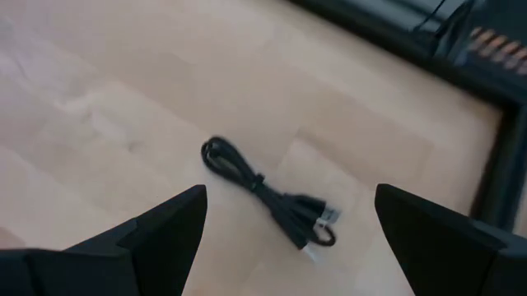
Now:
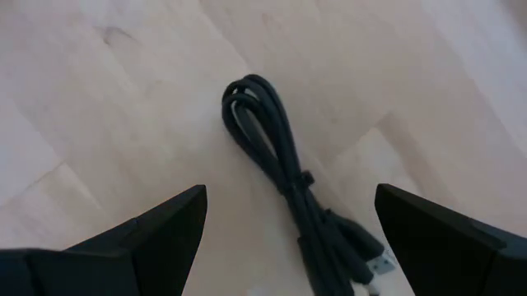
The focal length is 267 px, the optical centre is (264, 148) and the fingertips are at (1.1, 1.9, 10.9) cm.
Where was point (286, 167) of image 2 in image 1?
[248, 176]
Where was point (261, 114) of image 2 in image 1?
[223, 153]
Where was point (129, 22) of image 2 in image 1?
[139, 136]
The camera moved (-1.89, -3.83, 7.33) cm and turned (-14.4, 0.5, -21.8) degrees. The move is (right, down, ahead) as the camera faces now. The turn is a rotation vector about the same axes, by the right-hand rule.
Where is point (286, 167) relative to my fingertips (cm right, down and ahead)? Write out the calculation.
Match in image 1: (248, 176)
Lens distortion: small
With the camera's turn undone = (248, 176) rotated by (14.4, -0.5, 21.8) degrees = (249, 102)
Disparity in y = 102 - 167 = -65 px
Pixels from centre = 102 - 148 = -46 px
Depth = (focal length · move down - pixels from centre · move ahead) / disparity = (267 · (-3.83) - (-46) · 7.33) / (-65) = (-1022.61 - (-337.18)) / (-65) = -685.43 / (-65) = 10.5 cm
Right of the camera = (x - centre x) · depth / focal length = (286 - 264) · 10.5 / 267 = 0.9 cm
Down from the camera = (y - centre y) · depth / focal length = (167 - 148) · 10.5 / 267 = 0.7 cm
From the fingertips = (right, down, depth) - fingertips = (0.9, 0.7, 10.5) - (1.1, 1.9, 10.9) = (-0.2, -1.2, -0.4) cm
Would closing now pinch that exact spot? maybe
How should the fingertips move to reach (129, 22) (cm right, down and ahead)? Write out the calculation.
Match in image 1: (139, 136)
Lens distortion: small
With the camera's turn undone = (139, 136) rotated by (14.4, -0.5, 21.8) degrees = (155, 17)
Disparity in x = 155 - 129 = 26 px
Pixels from centre = 155 - 264 = -109 px
Depth = (focal length · move right - pixels from centre · move ahead) / disparity = (267 · (-1.89) - (-109) · 7.33) / 26 = (-504.63 - (-798.97)) / 26 = 294.34 / 26 = 11.3 cm
Right of the camera = (x - centre x) · depth / focal length = (129 - 264) · 11.3 / 267 = -5.7 cm
Down from the camera = (y - centre y) · depth / focal length = (22 - 148) · 11.3 / 267 = -5.3 cm
From the fingertips = (right, down, depth) - fingertips = (-5.7, -5.3, 11.3) - (1.1, 1.9, 10.9) = (-6.8, -7.2, 0.4) cm
Would closing now pinch that exact spot? no
